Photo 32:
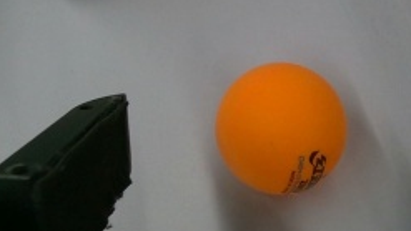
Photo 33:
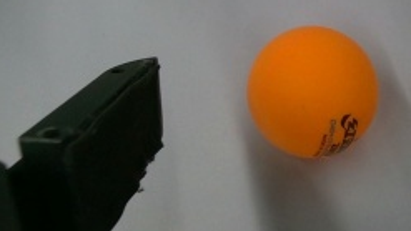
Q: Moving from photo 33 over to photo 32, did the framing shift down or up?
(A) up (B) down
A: (A)
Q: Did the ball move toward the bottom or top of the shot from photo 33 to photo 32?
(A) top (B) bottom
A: (B)
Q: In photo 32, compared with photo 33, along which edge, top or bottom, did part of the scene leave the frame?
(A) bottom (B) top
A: (A)
